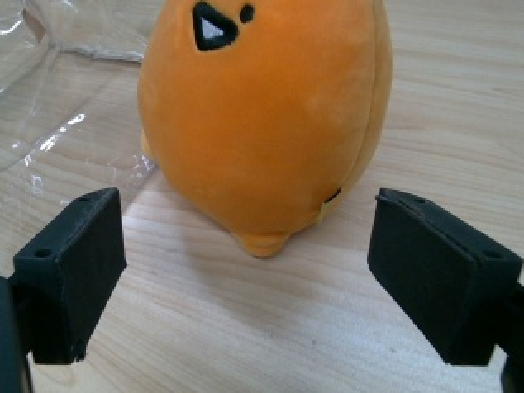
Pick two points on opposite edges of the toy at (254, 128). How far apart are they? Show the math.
Physical size ≈ 10.3 cm
Edge pixels: (144, 128), (381, 128)
Apparent size = 381 - 144 = 237 px
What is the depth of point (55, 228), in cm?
7.6
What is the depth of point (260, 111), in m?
0.128
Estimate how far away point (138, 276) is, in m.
0.193
